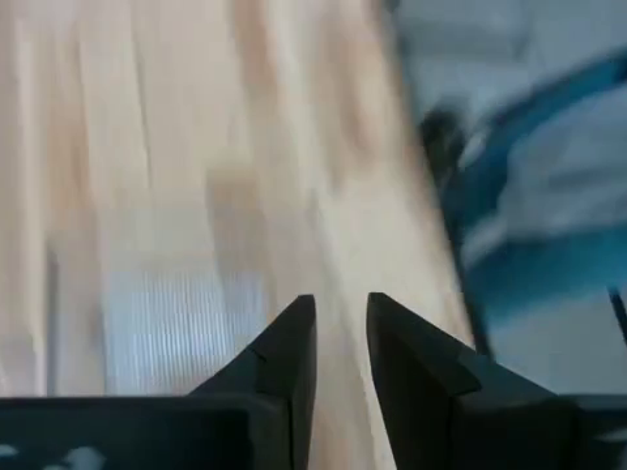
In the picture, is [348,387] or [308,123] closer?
[348,387]

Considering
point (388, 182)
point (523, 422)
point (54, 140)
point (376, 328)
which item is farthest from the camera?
point (388, 182)

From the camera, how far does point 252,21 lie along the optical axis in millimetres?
392

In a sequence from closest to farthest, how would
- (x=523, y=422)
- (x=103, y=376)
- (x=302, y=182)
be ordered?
(x=523, y=422) < (x=103, y=376) < (x=302, y=182)

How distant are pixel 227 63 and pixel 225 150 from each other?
8.3 cm

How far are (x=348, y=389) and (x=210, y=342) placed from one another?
12.2cm

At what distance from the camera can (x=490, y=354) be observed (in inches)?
16.53

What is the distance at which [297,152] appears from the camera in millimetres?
379

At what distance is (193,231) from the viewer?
32.8cm

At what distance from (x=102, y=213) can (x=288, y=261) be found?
0.481ft

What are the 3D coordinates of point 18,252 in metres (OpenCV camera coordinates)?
(-0.199, 0.012, 0.278)

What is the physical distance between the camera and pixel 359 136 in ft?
1.35

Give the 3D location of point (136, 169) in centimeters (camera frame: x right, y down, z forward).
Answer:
(-13.6, -5.1, 32.1)

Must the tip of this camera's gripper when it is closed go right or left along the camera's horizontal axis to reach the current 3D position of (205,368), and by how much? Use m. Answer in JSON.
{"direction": "left", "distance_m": 0.087}

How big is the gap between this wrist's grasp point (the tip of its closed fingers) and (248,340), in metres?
0.23

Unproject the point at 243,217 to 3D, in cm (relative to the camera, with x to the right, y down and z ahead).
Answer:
(-5.8, -1.4, 34.6)

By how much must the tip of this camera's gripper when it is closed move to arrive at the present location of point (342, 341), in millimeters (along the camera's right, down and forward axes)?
(17, 70, 248)

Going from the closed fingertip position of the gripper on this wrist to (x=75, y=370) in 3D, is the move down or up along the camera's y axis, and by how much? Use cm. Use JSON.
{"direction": "down", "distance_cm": 7.0}

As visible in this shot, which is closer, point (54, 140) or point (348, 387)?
point (54, 140)

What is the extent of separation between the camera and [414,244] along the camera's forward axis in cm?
40.9

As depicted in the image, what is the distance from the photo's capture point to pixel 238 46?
1.245 feet

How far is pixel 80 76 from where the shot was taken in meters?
0.32

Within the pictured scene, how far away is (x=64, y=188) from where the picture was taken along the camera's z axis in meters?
0.30

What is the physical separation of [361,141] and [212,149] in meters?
0.14

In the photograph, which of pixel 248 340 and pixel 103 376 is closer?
pixel 103 376

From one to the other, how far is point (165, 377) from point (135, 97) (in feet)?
0.71

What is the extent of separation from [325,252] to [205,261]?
0.10m
